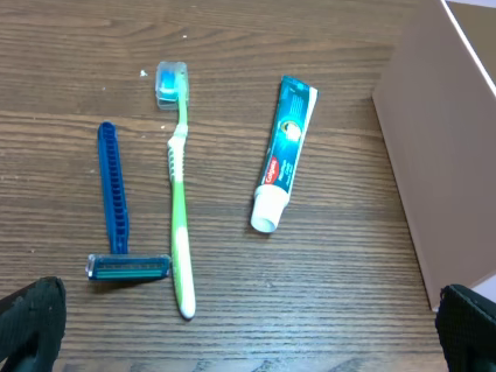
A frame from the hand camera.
(1) Can you estimate how wide the teal toothpaste tube actually is?
[1] 0.04 m
[2] 0.02 m
Solution: [2]
(2) How much is the distance from the teal toothpaste tube near (298, 96) to the blue razor near (111, 267)?
[1] 1.59 m
[2] 0.38 m
[3] 0.18 m
[4] 0.77 m
Solution: [3]
(3) The green toothbrush or the blue razor: which one is farther away from the camera?
[1] the blue razor
[2] the green toothbrush
Solution: [2]
